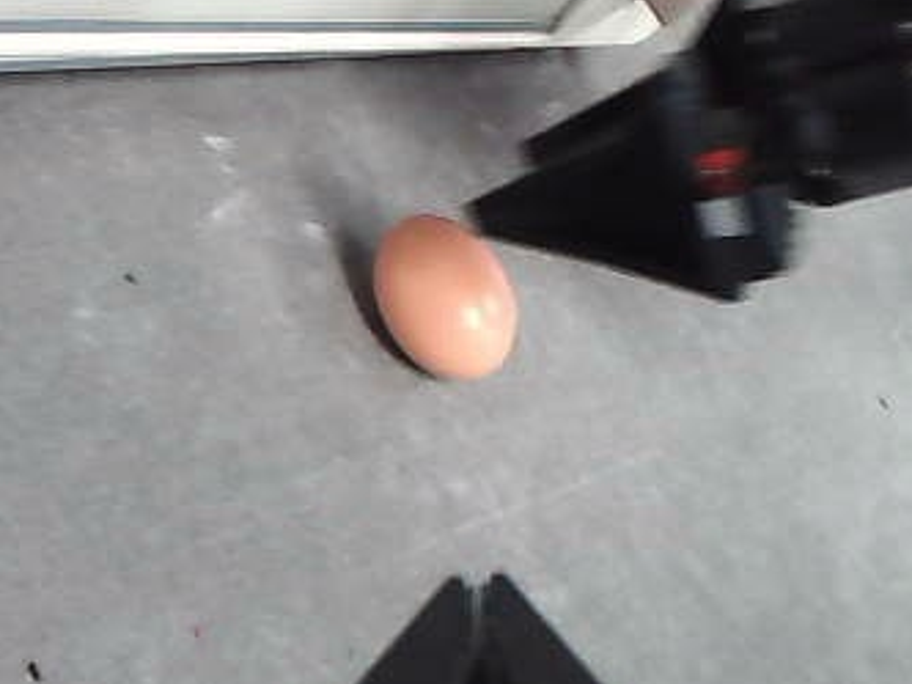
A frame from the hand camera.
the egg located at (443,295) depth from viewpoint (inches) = 15.9
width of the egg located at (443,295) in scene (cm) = 4.3
